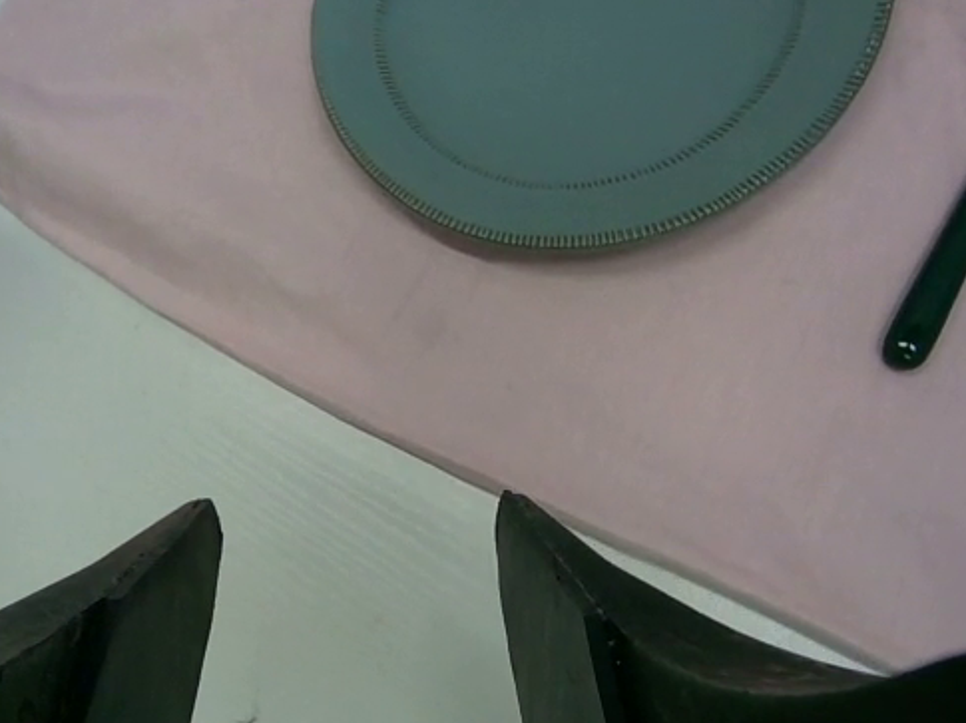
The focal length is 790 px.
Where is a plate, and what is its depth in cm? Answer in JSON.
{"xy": [554, 88], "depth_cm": 31.0}
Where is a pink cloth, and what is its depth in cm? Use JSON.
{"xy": [688, 395], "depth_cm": 28.2}
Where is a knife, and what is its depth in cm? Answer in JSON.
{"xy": [923, 315], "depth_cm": 26.1}
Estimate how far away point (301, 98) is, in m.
0.345
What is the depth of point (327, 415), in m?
0.323
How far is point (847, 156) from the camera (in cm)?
27.9
